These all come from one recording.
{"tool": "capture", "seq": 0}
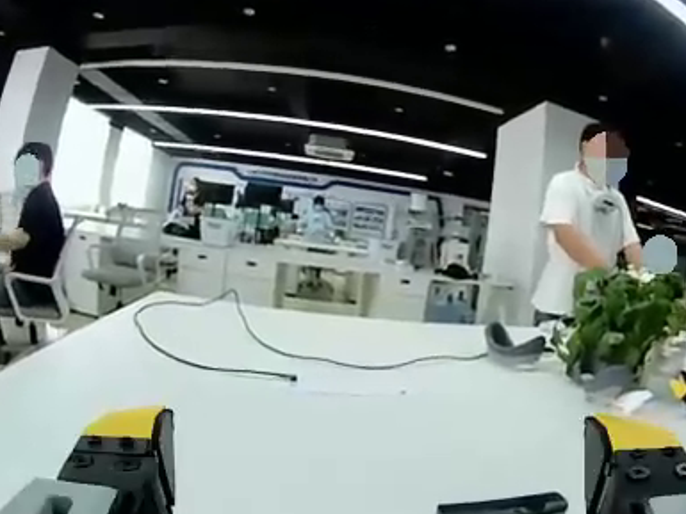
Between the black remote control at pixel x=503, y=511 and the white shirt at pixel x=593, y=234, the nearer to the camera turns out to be the black remote control.
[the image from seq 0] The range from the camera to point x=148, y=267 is 2.48 meters.
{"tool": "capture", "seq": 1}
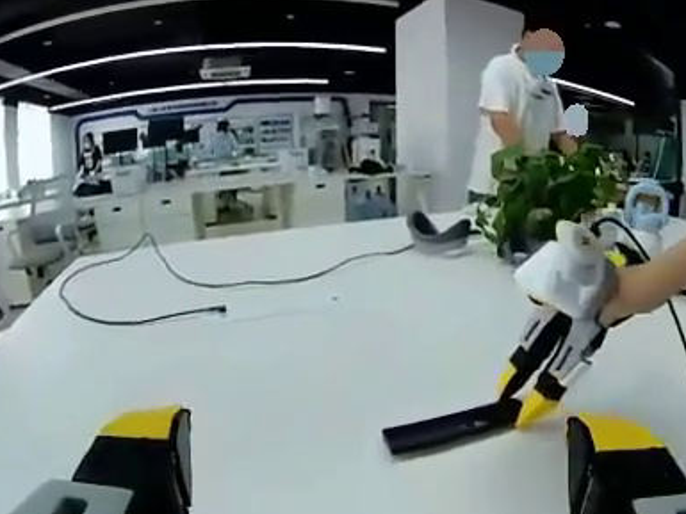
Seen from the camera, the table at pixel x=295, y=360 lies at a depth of 0.49 meters.
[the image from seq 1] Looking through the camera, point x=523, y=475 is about 0.27 meters away.
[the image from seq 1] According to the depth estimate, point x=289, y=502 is 0.27 meters from the camera.
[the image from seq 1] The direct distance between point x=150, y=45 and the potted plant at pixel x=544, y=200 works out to 5.04 meters.
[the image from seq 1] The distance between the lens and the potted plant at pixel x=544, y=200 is 0.73 meters.
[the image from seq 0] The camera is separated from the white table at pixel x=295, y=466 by 0.40 meters.
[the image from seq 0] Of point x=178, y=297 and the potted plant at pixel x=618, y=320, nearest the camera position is the potted plant at pixel x=618, y=320.
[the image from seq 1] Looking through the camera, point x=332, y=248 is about 1.00 meters away.
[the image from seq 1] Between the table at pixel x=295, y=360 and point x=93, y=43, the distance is 5.11 meters.
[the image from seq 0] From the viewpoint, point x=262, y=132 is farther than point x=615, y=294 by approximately 4.66 meters.
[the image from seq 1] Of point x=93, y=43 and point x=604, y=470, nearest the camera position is point x=604, y=470.
